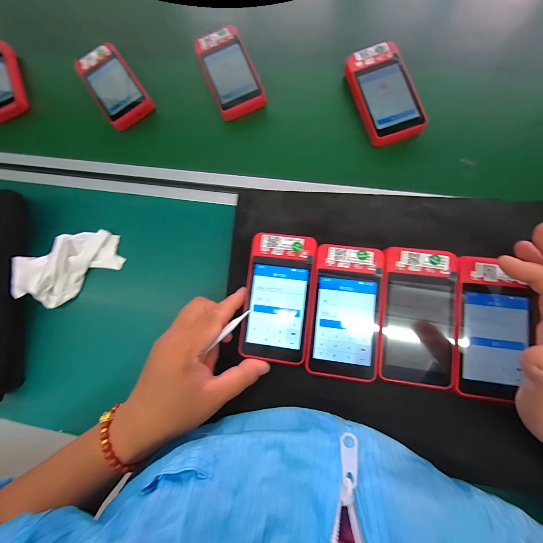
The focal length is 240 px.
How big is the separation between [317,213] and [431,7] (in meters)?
2.396

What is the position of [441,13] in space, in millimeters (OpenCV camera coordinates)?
(1116, -1690, 1602)

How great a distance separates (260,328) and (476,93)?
245.5 centimetres

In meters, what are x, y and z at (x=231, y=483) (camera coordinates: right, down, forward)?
(-0.024, 0.129, 0.149)

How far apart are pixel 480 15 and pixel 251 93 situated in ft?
7.142

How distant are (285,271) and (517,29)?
231.4 centimetres

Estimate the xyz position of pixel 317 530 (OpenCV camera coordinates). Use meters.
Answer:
(0.025, 0.141, 0.134)

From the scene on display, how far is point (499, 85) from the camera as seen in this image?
162.2cm

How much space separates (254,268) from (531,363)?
19.8 cm

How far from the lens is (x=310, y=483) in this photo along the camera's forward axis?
5.80 inches

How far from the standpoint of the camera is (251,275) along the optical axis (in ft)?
0.771

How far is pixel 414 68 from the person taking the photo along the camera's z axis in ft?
6.121

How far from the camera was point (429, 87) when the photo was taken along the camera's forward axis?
190.6 cm

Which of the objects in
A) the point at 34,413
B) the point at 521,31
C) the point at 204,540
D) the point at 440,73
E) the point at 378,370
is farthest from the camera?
the point at 440,73

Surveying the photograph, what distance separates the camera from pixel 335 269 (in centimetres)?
22.6

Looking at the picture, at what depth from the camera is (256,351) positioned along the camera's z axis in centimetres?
23.7

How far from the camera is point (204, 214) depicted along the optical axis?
36.1 centimetres

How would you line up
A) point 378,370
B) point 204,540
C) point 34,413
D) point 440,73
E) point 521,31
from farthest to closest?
point 440,73, point 521,31, point 34,413, point 378,370, point 204,540

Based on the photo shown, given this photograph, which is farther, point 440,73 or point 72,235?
point 440,73

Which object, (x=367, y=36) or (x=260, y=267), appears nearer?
(x=260, y=267)

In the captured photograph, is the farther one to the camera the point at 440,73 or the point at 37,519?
the point at 440,73

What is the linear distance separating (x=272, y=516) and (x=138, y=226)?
1.058ft

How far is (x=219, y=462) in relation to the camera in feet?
0.508
